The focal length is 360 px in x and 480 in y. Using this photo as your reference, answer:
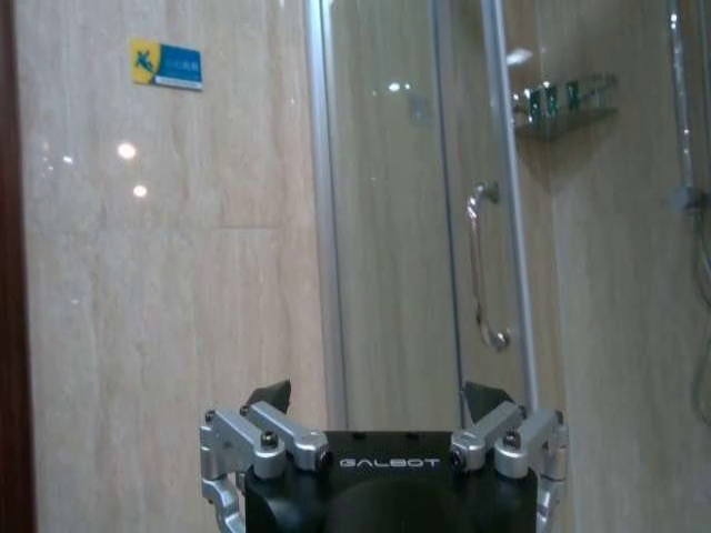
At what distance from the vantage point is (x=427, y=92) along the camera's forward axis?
518mm

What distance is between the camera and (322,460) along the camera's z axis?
0.440ft

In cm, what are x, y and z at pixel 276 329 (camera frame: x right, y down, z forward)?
(-17.4, 9.1, 75.7)

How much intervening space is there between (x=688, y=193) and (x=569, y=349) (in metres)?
0.482

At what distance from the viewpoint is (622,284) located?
104.8cm

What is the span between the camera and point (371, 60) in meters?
0.682

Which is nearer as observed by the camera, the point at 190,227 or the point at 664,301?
the point at 190,227

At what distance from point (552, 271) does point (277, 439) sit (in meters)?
1.264

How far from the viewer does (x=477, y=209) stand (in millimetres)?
440

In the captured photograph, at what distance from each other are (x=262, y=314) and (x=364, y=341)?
0.704 feet

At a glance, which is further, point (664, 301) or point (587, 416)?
point (587, 416)

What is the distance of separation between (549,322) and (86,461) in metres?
1.236

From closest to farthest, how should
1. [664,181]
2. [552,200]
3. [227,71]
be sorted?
[227,71]
[664,181]
[552,200]

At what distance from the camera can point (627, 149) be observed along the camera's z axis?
3.371 feet

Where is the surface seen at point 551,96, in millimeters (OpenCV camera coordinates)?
(591, -403, 1108)

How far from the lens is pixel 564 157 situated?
1.185 meters

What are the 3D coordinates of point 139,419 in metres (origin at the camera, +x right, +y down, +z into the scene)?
(-0.390, 0.198, 0.638)

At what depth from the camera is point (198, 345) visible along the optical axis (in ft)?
2.255

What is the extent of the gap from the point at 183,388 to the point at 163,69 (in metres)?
0.453

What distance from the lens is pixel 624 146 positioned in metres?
1.033

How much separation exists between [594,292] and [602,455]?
0.376 metres

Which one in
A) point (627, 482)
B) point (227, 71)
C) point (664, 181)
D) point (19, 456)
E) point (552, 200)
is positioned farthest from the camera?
point (552, 200)

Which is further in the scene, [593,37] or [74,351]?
[593,37]
